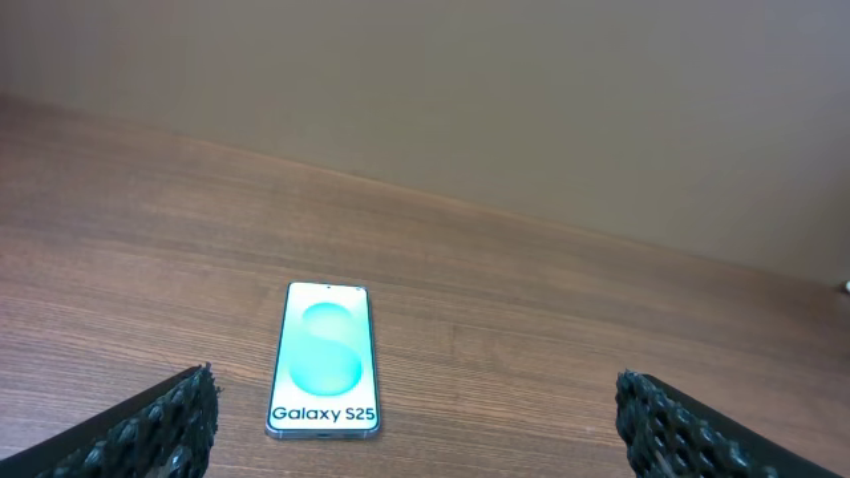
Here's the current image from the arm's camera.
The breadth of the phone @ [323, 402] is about 68mm.
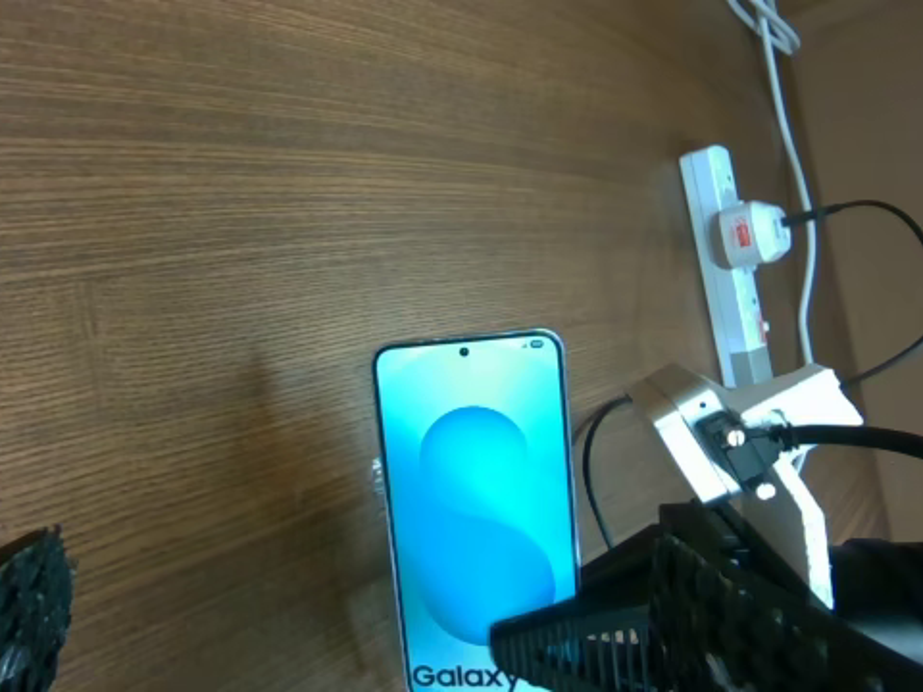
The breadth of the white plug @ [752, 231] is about 50mm.
